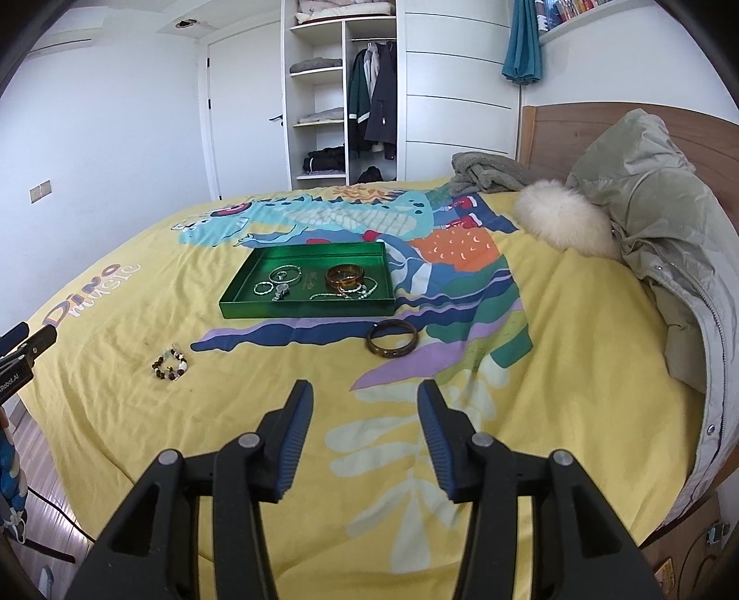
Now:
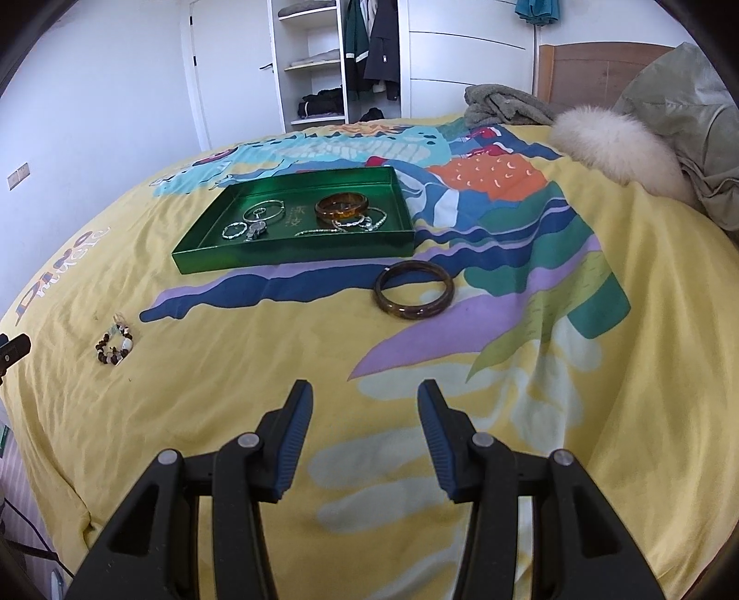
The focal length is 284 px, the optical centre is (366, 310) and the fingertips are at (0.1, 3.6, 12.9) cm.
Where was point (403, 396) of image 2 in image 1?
[381, 400]
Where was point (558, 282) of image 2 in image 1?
[491, 332]
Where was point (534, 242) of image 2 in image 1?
[479, 304]
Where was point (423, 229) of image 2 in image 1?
[402, 296]
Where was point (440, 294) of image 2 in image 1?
[408, 341]
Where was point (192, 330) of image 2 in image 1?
[240, 360]
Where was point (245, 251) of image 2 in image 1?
[274, 306]
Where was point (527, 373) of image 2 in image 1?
[459, 389]
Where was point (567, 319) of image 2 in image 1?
[490, 356]
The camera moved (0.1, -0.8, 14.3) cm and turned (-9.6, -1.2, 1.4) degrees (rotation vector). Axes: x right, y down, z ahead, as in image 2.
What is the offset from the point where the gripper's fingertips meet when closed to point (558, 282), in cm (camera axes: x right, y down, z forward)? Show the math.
Match in image 1: (491, 332)
Lens distortion: too large to triangulate
Depth ≈ 22.0 cm
Right of the camera ≈ 17.9 cm
Down from the camera ≈ -2.6 cm
From the fingertips = (right, down, depth) - fingertips = (17.9, -2.6, 22.0) - (0.1, 3.6, 12.9) = (17.8, -6.2, 9.1) cm
Between the fingers? no
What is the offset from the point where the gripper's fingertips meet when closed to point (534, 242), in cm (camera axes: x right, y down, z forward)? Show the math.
Match in image 1: (479, 304)
Lens distortion: too large to triangulate
Depth ≈ 25.9 cm
Right of the camera ≈ 18.0 cm
Down from the camera ≈ -7.3 cm
From the fingertips = (right, down, depth) - fingertips = (18.0, -7.3, 25.9) - (0.1, 3.6, 12.9) = (17.9, -10.9, 13.0) cm
Between the fingers? no
